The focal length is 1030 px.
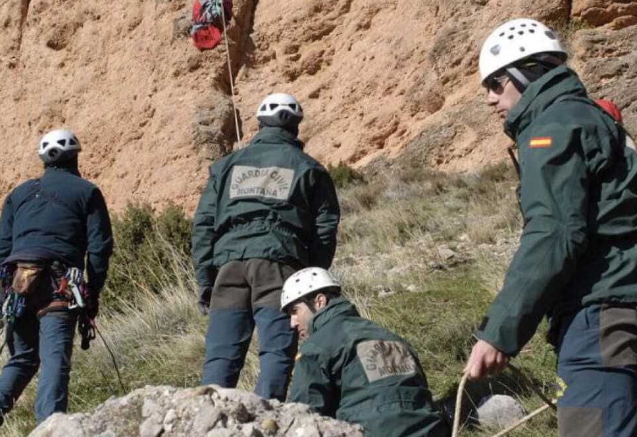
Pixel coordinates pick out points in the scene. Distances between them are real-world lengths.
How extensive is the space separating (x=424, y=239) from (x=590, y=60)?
5.74 metres

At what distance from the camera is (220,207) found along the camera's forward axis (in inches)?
225

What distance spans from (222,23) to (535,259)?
15.7 metres

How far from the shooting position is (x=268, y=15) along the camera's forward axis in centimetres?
1847

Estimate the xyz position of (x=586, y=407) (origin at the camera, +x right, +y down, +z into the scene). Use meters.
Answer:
(0.81, 0.57, 3.13)

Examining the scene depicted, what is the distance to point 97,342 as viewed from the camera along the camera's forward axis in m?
8.11

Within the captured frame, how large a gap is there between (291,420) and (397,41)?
1429cm

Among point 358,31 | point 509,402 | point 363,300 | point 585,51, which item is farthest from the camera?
point 358,31

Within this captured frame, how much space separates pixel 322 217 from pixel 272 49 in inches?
516

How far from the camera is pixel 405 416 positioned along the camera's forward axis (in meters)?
4.23

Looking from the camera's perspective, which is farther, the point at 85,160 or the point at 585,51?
the point at 85,160

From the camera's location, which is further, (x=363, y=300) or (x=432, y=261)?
(x=432, y=261)

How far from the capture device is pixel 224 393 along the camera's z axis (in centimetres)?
335

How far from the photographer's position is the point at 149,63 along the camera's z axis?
19.1 meters

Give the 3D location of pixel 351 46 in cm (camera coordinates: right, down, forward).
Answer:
(57, -297, 1780)

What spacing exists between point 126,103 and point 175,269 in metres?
9.64

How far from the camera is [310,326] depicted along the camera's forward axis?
4.66 meters

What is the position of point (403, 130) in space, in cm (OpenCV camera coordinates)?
(137, -142, 1660)

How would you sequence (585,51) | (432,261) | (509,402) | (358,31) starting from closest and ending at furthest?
1. (509,402)
2. (432,261)
3. (585,51)
4. (358,31)

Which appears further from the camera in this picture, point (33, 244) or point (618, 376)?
point (33, 244)

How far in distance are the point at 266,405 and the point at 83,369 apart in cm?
453

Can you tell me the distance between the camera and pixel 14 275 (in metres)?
5.92

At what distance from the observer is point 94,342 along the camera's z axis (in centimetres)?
811
